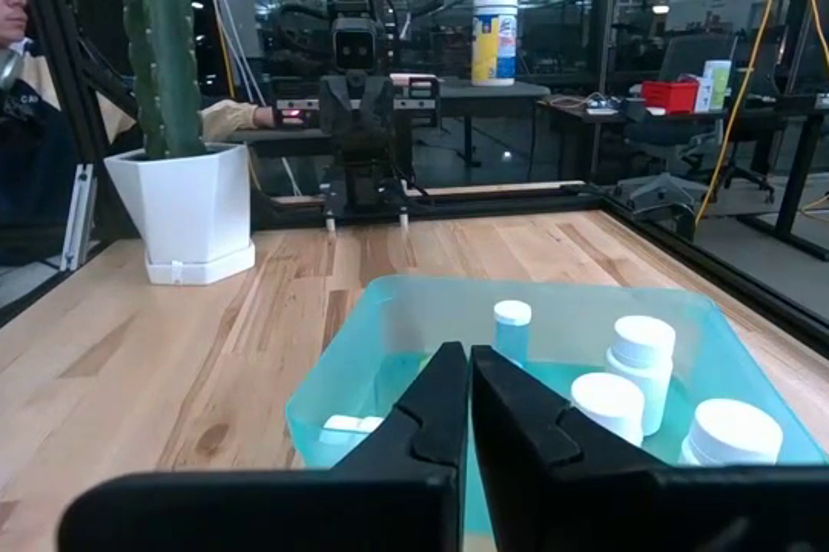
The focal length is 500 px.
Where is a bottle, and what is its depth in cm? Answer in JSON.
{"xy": [640, 351], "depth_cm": 29.2}
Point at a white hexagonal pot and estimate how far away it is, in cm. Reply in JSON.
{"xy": [183, 193], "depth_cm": 50.3}
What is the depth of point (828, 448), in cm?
30.9
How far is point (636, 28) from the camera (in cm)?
341.1
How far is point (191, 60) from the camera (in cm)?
50.5
